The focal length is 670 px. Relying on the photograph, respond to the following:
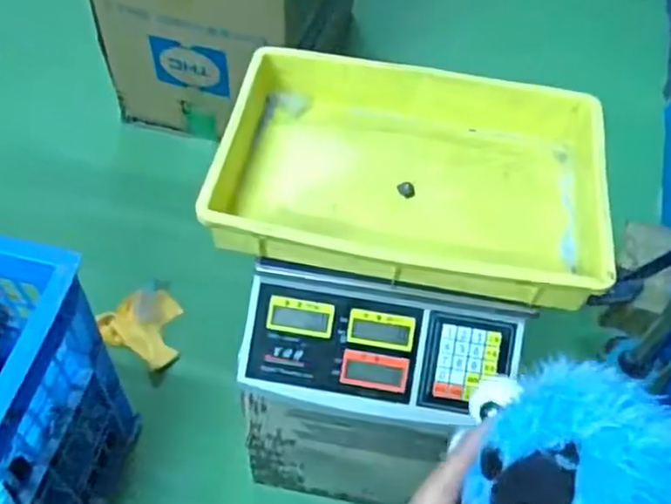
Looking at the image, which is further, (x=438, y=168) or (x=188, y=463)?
(x=188, y=463)

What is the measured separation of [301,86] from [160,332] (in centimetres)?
54.9

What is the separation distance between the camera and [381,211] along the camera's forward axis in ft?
2.159

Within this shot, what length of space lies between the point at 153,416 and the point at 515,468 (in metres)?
0.817

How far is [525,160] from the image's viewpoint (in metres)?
0.699

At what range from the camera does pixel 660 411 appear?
37.2 cm

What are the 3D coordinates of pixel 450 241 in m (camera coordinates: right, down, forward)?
(0.111, -0.010, 0.651)

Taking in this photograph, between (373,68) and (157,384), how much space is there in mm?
632

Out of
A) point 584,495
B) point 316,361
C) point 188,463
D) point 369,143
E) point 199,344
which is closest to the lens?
point 584,495

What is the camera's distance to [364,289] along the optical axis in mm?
626

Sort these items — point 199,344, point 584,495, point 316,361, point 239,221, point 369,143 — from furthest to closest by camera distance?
point 199,344 > point 369,143 > point 316,361 > point 239,221 > point 584,495

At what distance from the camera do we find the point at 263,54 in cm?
71.9

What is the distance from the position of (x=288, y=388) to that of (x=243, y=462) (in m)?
0.380

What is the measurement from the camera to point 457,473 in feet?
1.239

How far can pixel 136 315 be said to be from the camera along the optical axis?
3.687ft

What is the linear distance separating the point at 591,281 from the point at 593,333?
0.683 m

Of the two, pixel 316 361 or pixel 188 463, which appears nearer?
pixel 316 361

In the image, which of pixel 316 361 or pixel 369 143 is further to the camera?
pixel 369 143

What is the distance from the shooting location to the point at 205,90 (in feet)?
4.163

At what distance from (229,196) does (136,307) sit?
537mm

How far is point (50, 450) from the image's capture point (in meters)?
0.756

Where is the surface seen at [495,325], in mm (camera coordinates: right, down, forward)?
(150, 69, 631)

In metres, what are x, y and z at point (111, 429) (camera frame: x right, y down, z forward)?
(-0.307, 0.242, 0.921)
